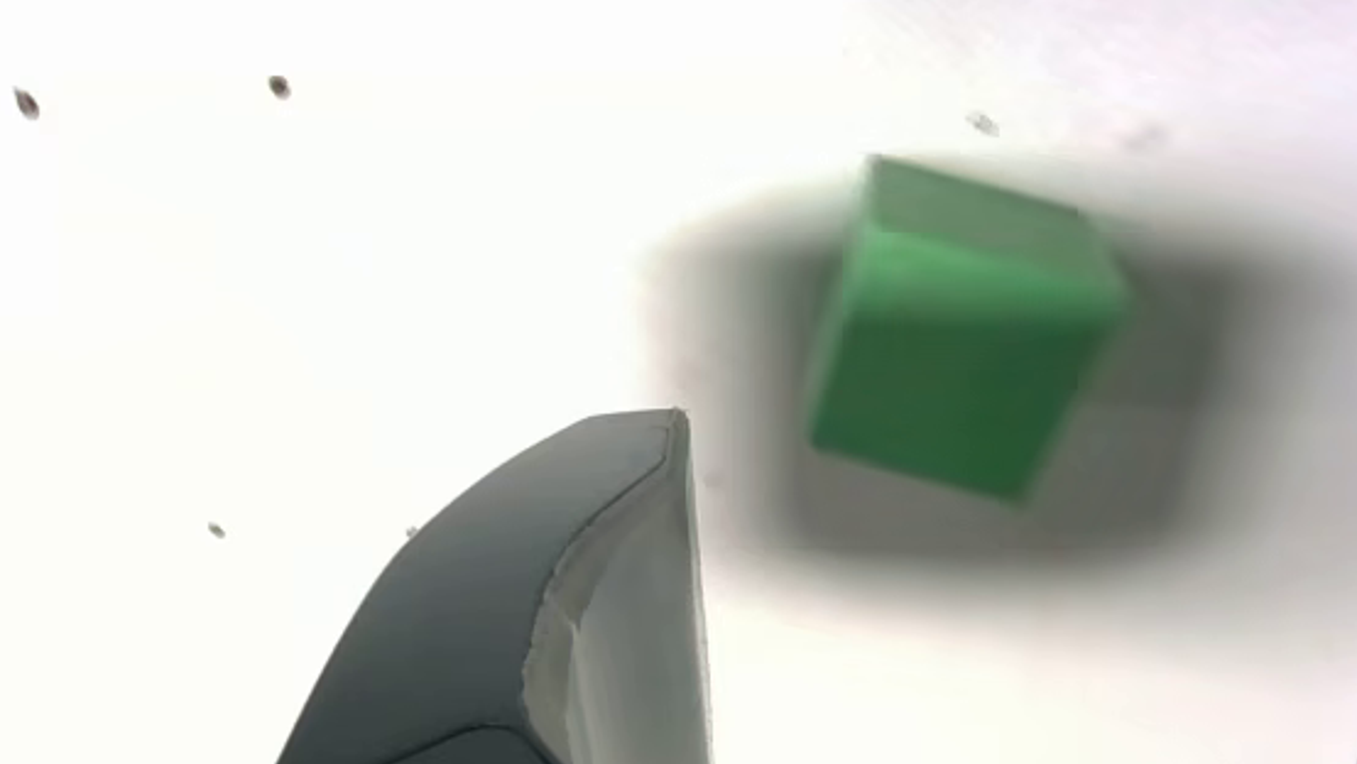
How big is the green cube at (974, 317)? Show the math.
True span: about 5.2 cm
Opposite edges: (927, 477), (1010, 195)
Span in the image = sqrt((1010 - 927)^2 + (477 - 195)^2) = 294 px
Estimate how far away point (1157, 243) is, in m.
0.172
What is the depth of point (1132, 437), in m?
0.194
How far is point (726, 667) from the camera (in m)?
0.250
